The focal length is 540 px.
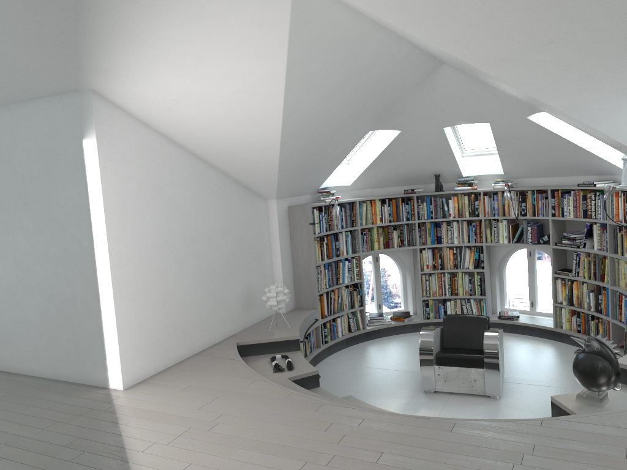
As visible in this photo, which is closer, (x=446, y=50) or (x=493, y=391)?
(x=446, y=50)

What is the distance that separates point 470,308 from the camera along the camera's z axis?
7961 mm

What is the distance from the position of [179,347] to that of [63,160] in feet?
6.88

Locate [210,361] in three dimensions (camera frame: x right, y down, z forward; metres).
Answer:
(-1.02, 1.41, 5.36)

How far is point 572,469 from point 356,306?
4764mm

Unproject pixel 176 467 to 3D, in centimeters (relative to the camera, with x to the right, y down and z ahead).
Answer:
(-86, 156, 341)

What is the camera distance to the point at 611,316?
633cm

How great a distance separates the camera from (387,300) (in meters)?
27.0

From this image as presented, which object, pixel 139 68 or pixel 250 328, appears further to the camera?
pixel 250 328

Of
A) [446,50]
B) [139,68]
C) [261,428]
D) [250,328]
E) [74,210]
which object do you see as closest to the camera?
[446,50]

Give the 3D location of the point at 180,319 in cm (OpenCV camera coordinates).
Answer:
(-133, 101, 544)

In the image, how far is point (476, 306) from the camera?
792cm

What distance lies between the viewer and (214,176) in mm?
5981

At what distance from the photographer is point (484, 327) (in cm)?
607

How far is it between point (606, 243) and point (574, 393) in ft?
8.66

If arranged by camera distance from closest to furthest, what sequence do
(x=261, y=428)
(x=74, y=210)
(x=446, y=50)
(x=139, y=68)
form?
(x=446, y=50) < (x=261, y=428) < (x=139, y=68) < (x=74, y=210)

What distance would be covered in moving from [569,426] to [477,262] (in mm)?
4434

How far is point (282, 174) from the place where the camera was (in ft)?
20.0

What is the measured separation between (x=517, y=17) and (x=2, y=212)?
4834 millimetres

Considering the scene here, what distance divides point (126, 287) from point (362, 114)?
2994 millimetres

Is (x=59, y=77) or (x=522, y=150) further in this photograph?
(x=522, y=150)

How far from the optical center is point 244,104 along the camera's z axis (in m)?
4.51

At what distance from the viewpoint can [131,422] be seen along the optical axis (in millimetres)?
4100
